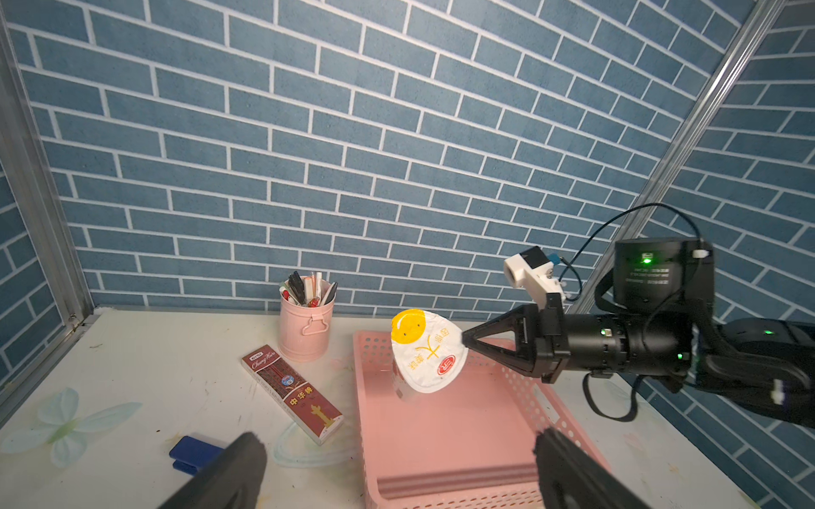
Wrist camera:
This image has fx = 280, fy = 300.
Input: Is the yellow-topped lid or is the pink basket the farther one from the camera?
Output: The pink basket.
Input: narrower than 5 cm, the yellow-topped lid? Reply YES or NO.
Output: NO.
